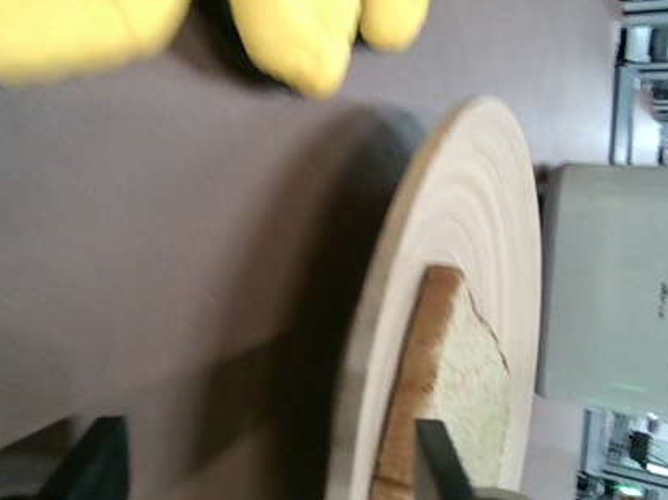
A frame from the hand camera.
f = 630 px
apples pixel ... no apples in this image
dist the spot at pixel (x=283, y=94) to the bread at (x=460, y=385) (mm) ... 143
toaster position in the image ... (x=634, y=305)
